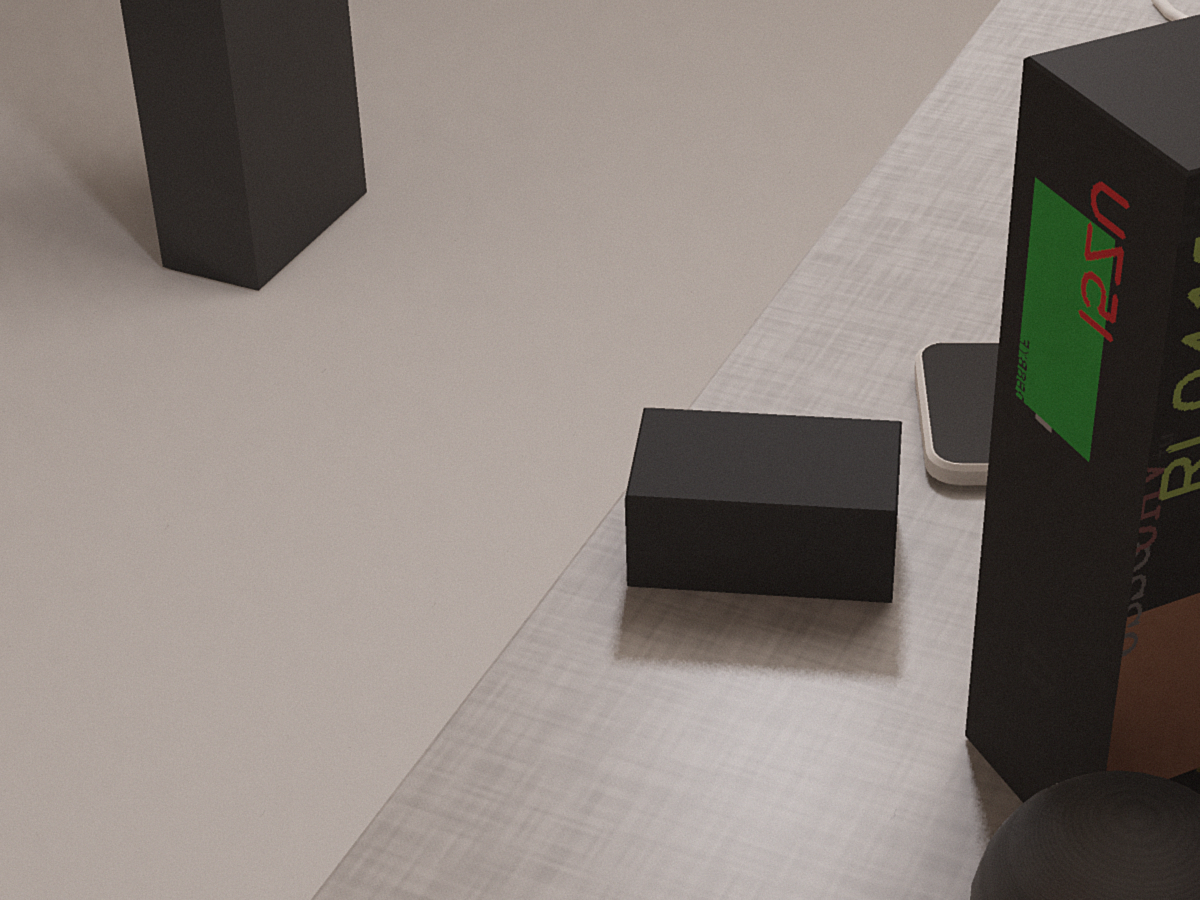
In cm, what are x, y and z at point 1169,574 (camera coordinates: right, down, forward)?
(12.6, 2.8, 51.5)

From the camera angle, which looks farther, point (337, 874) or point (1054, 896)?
point (337, 874)

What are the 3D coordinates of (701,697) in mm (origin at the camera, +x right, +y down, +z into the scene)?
(27, 67, 625)

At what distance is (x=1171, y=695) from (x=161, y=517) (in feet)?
4.84

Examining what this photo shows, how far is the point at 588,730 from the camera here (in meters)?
0.62

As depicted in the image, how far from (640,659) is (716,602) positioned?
0.03m

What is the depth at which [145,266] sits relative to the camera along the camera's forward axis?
2.26 m

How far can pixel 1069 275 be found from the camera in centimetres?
50.1

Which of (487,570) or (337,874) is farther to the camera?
(487,570)

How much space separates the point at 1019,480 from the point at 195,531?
143.5cm

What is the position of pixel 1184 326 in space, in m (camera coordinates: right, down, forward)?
(0.119, -0.025, 0.474)

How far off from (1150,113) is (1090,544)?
103 millimetres

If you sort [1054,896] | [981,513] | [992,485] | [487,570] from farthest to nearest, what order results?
[487,570] → [981,513] → [992,485] → [1054,896]

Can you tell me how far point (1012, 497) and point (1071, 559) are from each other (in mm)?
25

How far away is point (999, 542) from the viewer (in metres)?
0.56

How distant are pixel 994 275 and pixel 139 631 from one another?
114.7cm

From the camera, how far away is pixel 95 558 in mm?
1887

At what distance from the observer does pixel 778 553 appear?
649mm

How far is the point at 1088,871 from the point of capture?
485mm

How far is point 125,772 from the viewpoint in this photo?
1682 mm

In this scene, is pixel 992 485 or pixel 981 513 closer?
pixel 992 485

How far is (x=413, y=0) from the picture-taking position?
273.7cm

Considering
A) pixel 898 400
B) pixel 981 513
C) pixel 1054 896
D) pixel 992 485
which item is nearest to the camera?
pixel 1054 896
